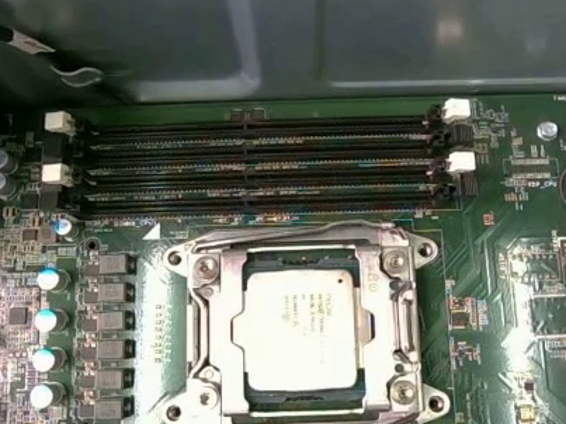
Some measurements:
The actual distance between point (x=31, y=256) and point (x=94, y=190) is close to 0.035 m.
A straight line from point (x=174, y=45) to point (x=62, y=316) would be 0.105 m long.
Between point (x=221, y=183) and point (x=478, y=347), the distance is 0.114 m.
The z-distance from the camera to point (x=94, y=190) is 0.214 m.
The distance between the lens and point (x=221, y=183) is 0.215 m.
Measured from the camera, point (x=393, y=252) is 0.202 m away.
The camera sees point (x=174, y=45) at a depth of 0.194 m.
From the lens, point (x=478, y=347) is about 0.199 m away.
